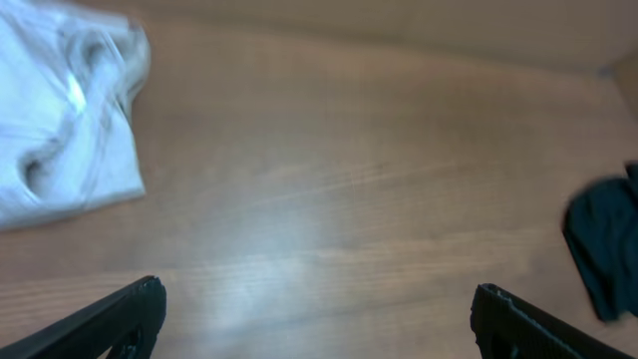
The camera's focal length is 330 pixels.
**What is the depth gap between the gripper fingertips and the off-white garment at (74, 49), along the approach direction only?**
307 millimeters

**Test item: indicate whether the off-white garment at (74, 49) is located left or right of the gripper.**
left

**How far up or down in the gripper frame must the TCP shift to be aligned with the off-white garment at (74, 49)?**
up 47 millimeters

